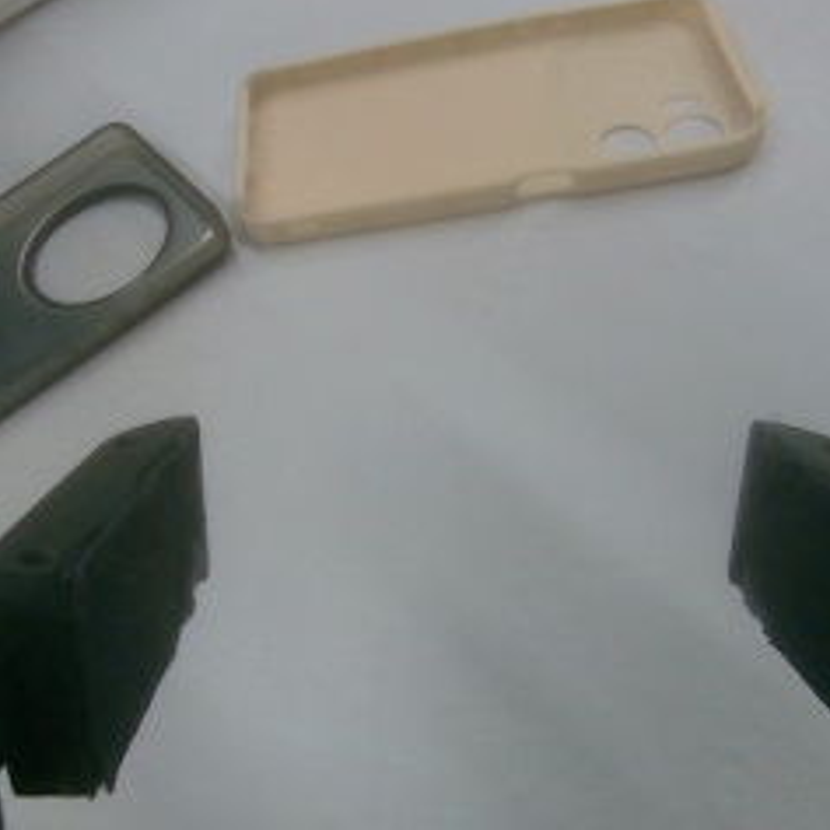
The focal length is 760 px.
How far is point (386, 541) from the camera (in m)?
0.191
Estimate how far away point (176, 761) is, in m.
0.172
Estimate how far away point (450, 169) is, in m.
0.251
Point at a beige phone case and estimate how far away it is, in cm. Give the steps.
Position in the image: (579, 103)
Edge pixels: (241, 158), (749, 73)
Size in the image = √((749 - 241)² + (158 - 73)²) = 515 px
Actual size ≈ 17.2 cm
Depth = focal length × actual size / size in the image = 760 × 17.2 / 515 = 25.4 cm
